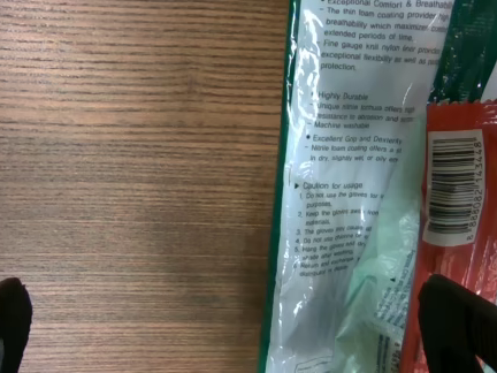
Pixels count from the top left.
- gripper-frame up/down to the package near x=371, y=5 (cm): up: 7
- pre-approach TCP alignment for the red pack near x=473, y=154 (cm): right: 7, up: 3
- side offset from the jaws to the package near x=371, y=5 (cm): right: 5
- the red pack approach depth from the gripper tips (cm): 2
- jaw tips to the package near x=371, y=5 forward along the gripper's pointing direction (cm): 6
